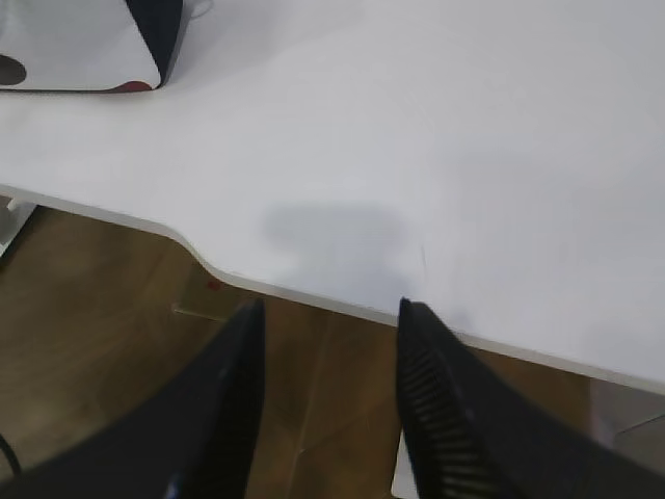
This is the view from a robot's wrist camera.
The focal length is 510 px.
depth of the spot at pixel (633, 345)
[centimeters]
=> 34.4 centimeters
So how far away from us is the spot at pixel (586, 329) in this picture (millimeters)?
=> 347 millimeters
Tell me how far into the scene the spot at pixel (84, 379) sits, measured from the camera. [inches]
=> 42.6 inches
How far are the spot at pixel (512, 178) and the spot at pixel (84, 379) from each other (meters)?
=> 1.013 meters
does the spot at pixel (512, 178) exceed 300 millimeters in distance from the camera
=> yes
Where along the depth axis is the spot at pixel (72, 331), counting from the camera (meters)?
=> 1.139 meters
